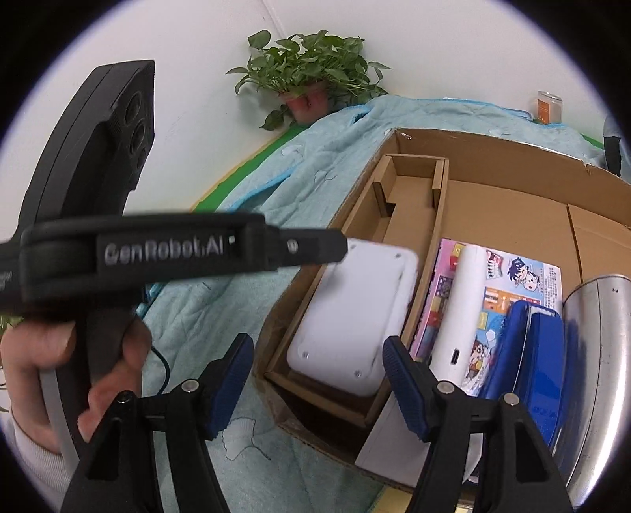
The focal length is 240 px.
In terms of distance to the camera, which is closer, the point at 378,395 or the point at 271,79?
the point at 378,395

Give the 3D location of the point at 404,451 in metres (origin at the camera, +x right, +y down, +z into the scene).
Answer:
(0.041, 0.085, 0.088)

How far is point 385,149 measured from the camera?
0.255m

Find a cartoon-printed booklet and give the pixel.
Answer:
(525, 279)

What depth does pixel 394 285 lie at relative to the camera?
0.146m

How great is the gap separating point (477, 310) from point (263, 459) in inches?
8.90

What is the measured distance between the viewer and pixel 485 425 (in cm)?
5.7

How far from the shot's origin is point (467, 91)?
0.547 metres

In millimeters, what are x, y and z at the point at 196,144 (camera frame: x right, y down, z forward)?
(-389, -413, 633)

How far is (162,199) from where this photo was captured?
0.615 meters

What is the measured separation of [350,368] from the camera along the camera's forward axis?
128 millimetres

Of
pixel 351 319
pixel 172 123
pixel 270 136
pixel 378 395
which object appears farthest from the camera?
pixel 270 136

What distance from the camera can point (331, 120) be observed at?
0.587 m

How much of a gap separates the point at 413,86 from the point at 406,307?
918mm

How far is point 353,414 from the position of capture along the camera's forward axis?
115 mm

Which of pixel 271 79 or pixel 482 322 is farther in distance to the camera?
pixel 271 79

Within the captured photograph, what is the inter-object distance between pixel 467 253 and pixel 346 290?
0.085 m

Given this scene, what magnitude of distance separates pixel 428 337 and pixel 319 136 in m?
0.556
